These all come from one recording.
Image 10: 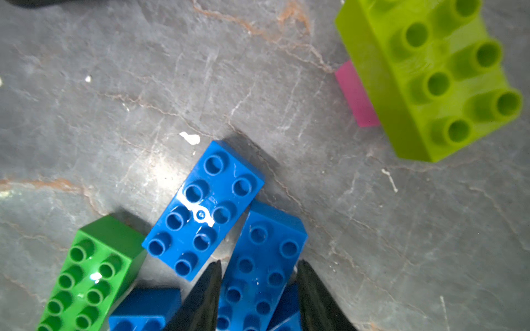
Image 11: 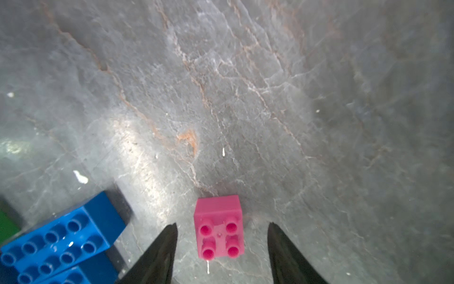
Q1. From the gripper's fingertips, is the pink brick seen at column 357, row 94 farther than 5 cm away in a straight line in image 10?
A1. Yes

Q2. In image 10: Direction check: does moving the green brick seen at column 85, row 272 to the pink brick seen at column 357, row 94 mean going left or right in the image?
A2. right

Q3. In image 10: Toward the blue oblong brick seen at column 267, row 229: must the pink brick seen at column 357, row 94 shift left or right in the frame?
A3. left

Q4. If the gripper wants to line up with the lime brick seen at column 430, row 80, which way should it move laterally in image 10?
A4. right

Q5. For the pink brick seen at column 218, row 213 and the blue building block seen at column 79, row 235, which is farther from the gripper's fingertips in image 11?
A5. blue building block

